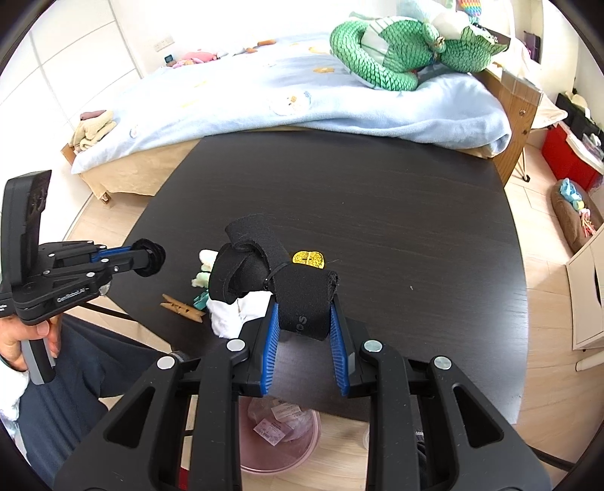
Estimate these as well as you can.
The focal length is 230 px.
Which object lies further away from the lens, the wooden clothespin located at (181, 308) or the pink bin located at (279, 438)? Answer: Probably the pink bin.
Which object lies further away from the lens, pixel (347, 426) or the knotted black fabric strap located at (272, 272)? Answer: Probably pixel (347, 426).
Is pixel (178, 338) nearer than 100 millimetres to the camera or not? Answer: no
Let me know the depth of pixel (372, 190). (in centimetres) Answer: Somewhere near 28.2 centimetres.
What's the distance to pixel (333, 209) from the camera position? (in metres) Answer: Close to 0.275 metres.
